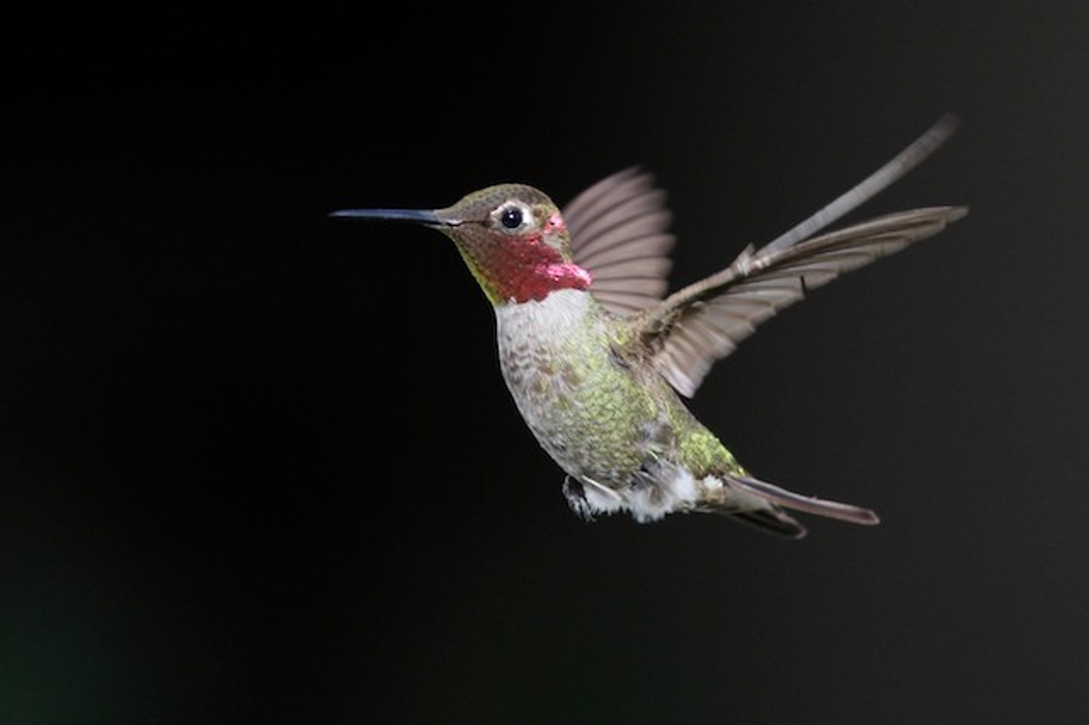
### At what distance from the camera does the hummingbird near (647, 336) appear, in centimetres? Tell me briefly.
The distance between the lens and the hummingbird near (647, 336) is 31.1 cm.

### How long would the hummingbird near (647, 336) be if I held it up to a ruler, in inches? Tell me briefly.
At full length, the hummingbird near (647, 336) measures close to 3.7 in.

